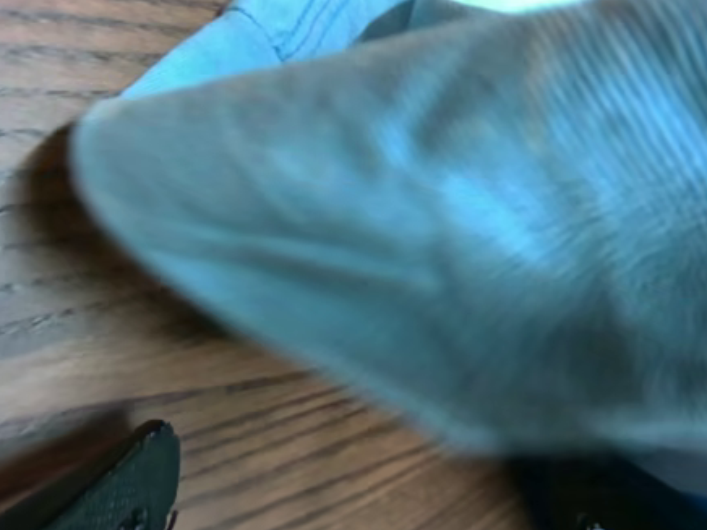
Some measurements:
Is the spot at pixel x=119, y=517 nearer than 13 centimeters to the camera or not?
yes

Give me the range from the camera to the spot at pixel x=498, y=217. Tell me briefly.
I'd say 7.6 centimeters.

Give me the range from the camera to the spot at pixel x=672, y=26. Tell me briefly.
Somewhere near 6.2 centimeters.

Which has the larger distance to the camera, the spot at pixel x=370, y=21 or the spot at pixel x=377, y=252? Tell me briefly.
The spot at pixel x=370, y=21 is further.

Depth of the spot at pixel x=492, y=145 from the viewer? Tell me briefly.
About 7.3 centimeters from the camera.

i need the depth for the spot at pixel x=647, y=313
Tell me briefly.
Looks like 7.3 centimeters.

distance from the spot at pixel x=647, y=313 to the spot at pixel x=492, y=145? Tell me briefly.
About 3.3 centimeters.

